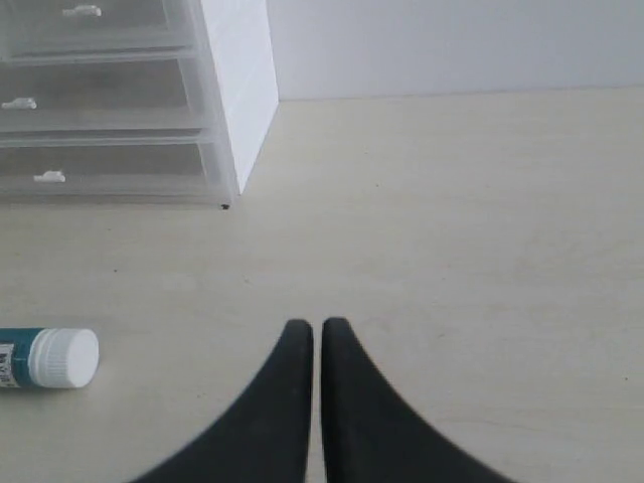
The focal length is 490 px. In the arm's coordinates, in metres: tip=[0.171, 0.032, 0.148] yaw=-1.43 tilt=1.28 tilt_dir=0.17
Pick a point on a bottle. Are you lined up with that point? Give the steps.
Bottle: pixel (38, 357)
Spot straight below the gripper: below the image
Error right in the image ≈ -0.189 m
Error up in the image ≈ 0.124 m
Image right, in the arm's axes = (cos(yaw), sin(yaw)) = (cos(-1.43), sin(-1.43)) = (0.140, -0.990)
Image up, in the arm's axes = (-sin(yaw), cos(yaw)) = (0.990, 0.140)
Move = error right * image right + error up * image up = -0.189 * (0.140, -0.990) + 0.124 * (0.990, 0.140) = (0.096, 0.204) m
Target = tip + move = (0.171, 0.032) + (0.096, 0.204) = (0.267, 0.236) m
Distance to move = sqrt(0.096^2 + 0.204^2) = 0.225 m
Lined up (within 0.02 m)? 0.225 >= 0.02, so no
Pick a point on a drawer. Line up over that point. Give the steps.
Drawer: pixel (146, 95)
Spot straight below the gripper: below the image
Error right in the image ≈ -0.158 m
Error up in the image ≈ 0.346 m
Image right, in the arm's axes = (cos(yaw), sin(yaw)) = (cos(-1.43), sin(-1.43)) = (0.140, -0.990)
Image up, in the arm's axes = (-sin(yaw), cos(yaw)) = (0.990, 0.140)
Move = error right * image right + error up * image up = -0.158 * (0.140, -0.990) + 0.346 * (0.990, 0.140) = (0.320, 0.205) m
Target = tip + move = (0.171, 0.032) + (0.320, 0.205) = (0.491, 0.237) m
Distance to move = sqrt(0.320^2 + 0.205^2) = 0.380 m
Lined up before the move (within 0.02 m)? 0.380 >= 0.02, so no
